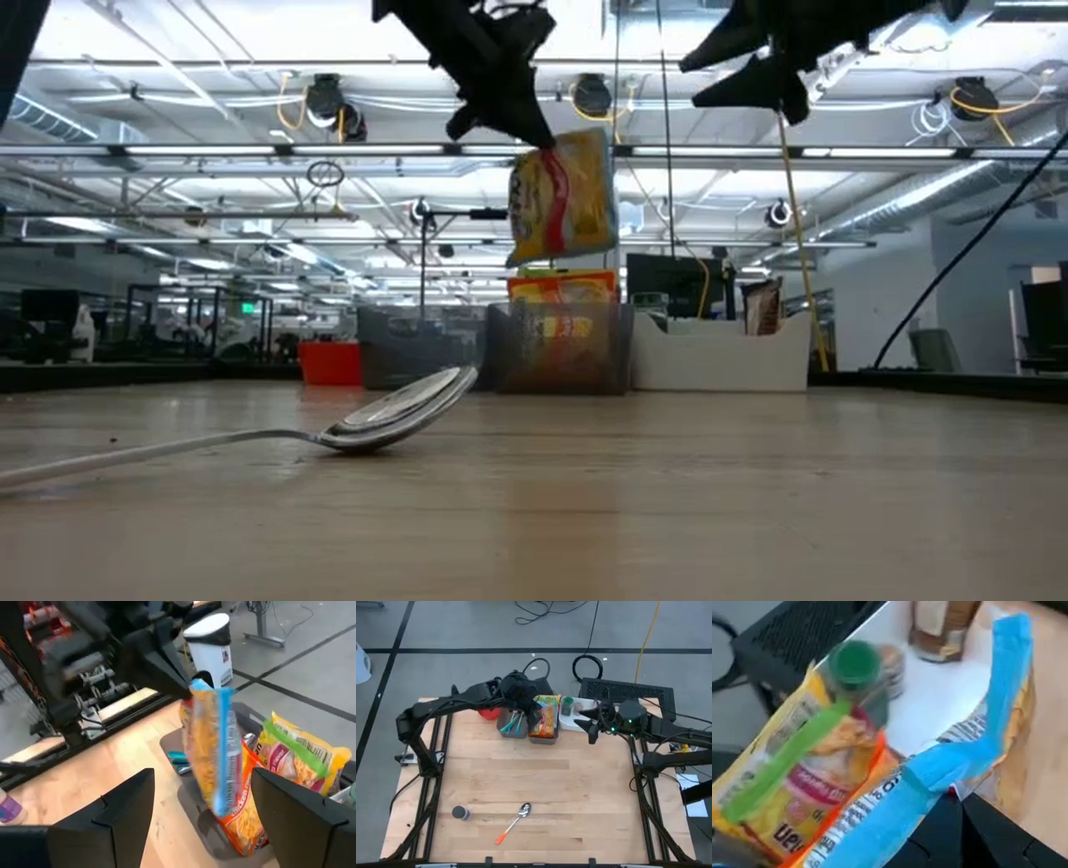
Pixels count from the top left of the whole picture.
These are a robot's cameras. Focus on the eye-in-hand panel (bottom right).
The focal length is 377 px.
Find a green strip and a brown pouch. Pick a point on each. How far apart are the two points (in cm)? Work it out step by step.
Green strip: at (784, 764), depth ≈ 24.5 cm
Brown pouch: at (946, 607), depth ≈ 37.6 cm
Difference in the image plane ≈ 18.8 cm
Depth difference = 37.6 - 24.5 = 13.1 cm
Straight-line distance = sqrt(difference in the image plane^2 + depth difference^2) = sqrt(18.8^2 + 13.1^2) = 22.9 cm
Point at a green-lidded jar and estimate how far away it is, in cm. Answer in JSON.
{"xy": [854, 665], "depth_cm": 30.5}
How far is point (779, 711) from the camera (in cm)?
25.3
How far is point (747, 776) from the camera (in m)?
0.23
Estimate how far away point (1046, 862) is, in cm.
6.5
